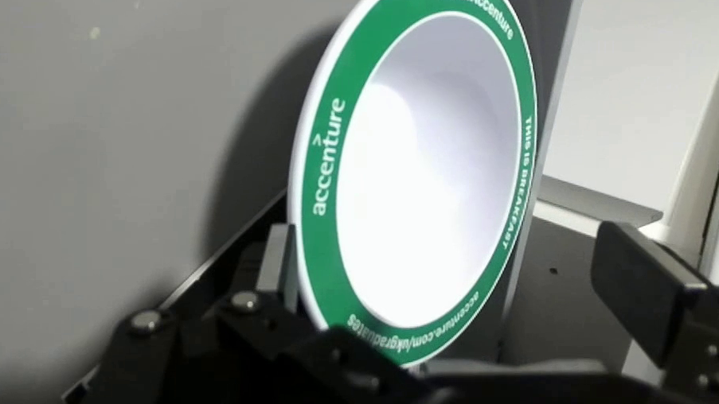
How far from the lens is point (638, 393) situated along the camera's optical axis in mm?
89

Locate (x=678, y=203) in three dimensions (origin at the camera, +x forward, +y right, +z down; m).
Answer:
(0.356, 0.202, 0.000)

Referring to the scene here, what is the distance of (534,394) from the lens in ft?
0.29

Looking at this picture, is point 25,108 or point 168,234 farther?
point 168,234

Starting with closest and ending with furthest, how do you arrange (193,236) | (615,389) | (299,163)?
(615,389) < (299,163) < (193,236)

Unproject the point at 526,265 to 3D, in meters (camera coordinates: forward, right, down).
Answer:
(0.369, 0.110, 0.041)

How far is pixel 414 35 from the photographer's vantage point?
0.715 ft

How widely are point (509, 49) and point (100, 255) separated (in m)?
0.19

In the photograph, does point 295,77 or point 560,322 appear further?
point 560,322

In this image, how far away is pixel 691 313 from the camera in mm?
110

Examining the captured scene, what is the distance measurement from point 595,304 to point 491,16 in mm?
221

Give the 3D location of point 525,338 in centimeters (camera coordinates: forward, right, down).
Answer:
(40.3, 11.9, 9.7)

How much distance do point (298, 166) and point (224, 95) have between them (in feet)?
0.13

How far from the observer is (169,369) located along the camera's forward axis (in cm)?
9.7

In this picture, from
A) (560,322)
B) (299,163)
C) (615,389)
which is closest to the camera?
(615,389)

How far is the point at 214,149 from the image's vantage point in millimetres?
183

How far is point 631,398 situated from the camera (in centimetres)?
8.8

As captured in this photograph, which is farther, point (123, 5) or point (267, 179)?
point (267, 179)

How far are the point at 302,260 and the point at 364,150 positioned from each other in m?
0.09

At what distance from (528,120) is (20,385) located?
9.20 inches

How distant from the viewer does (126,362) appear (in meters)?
0.10

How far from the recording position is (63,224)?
14.4 cm

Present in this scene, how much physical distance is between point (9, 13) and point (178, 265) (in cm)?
9.7
